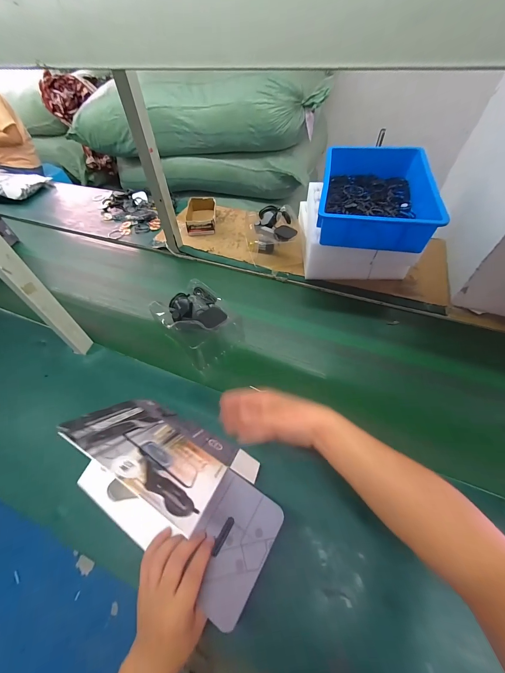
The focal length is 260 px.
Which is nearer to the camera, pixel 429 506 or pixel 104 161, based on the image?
pixel 429 506

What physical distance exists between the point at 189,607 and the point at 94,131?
2340mm

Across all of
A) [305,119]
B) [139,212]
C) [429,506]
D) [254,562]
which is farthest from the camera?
[305,119]

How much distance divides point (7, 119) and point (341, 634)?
2.60m

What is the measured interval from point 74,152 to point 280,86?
1612 mm

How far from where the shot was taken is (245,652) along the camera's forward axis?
1.445 ft

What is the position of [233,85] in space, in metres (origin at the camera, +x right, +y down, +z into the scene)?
(-0.096, -1.246, 1.262)

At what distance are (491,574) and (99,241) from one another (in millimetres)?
1199

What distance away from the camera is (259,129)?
1376 mm

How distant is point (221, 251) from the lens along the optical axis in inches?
35.26

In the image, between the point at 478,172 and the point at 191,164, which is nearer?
the point at 478,172

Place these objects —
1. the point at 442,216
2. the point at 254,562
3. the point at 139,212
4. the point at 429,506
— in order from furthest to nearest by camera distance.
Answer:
the point at 139,212 > the point at 442,216 > the point at 254,562 > the point at 429,506

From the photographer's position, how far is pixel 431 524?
31.5 cm

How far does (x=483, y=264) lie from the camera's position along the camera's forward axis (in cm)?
63.4

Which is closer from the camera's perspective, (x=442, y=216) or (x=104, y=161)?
(x=442, y=216)

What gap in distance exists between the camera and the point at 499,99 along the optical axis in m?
0.82

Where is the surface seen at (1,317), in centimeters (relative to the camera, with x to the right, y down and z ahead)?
(-73.0, -5.6, 72.7)

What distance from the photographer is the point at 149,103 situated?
1.34m

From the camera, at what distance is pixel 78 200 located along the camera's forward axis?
114.5 cm

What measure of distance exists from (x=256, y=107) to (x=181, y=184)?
697mm

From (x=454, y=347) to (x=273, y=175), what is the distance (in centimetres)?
134.2

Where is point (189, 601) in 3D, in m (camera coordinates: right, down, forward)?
(-0.076, 0.315, 0.319)

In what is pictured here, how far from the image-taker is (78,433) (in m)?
0.30
